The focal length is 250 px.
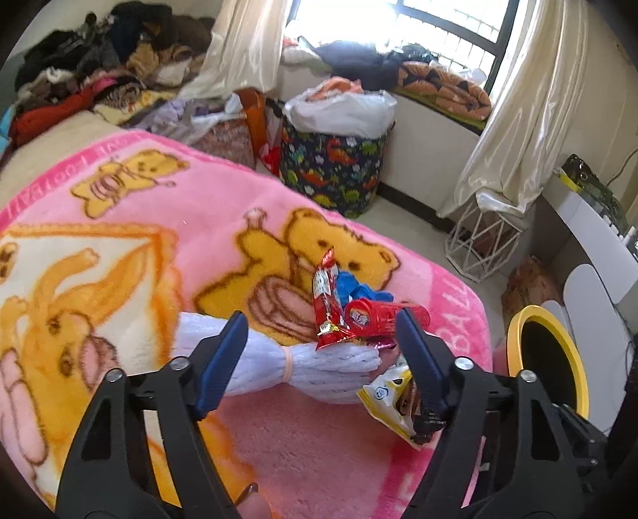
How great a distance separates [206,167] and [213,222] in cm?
16.7

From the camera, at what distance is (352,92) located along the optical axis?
0.884m

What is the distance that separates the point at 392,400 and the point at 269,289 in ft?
0.483

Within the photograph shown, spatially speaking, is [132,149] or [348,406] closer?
[348,406]

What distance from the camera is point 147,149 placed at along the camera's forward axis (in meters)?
0.389

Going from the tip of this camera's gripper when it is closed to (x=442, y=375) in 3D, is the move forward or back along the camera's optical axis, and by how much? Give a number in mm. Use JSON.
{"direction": "back", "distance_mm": 64}

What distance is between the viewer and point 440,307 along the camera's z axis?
270 millimetres

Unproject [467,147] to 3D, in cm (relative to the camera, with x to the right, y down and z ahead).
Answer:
(81.0, -58.0, 106.1)

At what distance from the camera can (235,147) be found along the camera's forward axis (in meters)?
1.128

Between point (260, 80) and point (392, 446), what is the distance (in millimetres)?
1648

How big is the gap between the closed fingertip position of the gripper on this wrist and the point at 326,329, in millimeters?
40

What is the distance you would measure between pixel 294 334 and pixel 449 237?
133.6 cm

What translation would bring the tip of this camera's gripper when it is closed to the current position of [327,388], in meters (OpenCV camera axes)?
(0.006, 0.062, 0.028)

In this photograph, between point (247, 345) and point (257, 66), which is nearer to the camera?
point (247, 345)

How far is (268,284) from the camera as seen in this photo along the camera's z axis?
23.1 centimetres

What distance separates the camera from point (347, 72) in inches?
41.74

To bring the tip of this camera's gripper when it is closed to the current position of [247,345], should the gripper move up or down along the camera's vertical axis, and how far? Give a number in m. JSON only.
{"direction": "down", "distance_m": 0.027}

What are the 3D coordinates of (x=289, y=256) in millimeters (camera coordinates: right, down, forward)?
(-31, 2, 256)

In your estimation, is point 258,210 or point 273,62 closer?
point 258,210

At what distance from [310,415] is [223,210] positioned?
245mm

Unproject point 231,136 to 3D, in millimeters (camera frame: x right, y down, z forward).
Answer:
(-436, -590, 1077)

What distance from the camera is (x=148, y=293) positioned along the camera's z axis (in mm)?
188

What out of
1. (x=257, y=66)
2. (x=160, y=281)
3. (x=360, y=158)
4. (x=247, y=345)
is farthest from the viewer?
(x=257, y=66)

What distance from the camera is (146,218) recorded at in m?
0.253

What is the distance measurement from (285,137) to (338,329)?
1102 mm

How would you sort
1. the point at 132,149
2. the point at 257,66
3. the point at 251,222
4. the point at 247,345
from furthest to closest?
the point at 257,66, the point at 132,149, the point at 251,222, the point at 247,345

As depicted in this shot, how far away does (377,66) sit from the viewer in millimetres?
991
